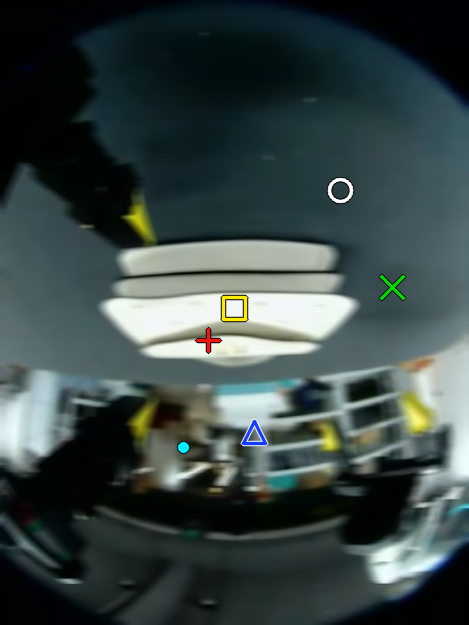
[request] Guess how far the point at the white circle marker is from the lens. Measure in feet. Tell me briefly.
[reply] Roughly 0.4 feet.
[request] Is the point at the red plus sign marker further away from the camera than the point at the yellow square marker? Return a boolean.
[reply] true
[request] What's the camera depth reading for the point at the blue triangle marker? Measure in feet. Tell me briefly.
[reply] Around 8.3 feet.
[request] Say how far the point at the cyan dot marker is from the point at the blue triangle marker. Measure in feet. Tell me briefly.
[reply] About 4.6 feet, straight-line.
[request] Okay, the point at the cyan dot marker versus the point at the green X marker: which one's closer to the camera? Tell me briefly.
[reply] The point at the green X marker, it seems.
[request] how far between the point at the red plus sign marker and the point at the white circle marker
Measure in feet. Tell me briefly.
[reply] approx 0.6 feet
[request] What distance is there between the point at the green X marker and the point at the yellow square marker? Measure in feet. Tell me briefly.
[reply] Around 0.7 feet.
